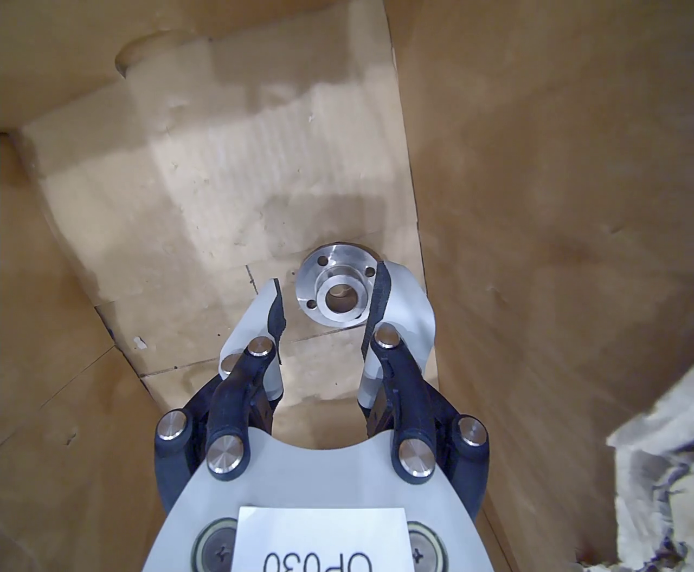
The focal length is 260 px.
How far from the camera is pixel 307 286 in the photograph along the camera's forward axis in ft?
1.741

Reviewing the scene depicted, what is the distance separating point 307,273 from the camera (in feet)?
1.714

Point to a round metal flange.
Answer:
(336, 293)
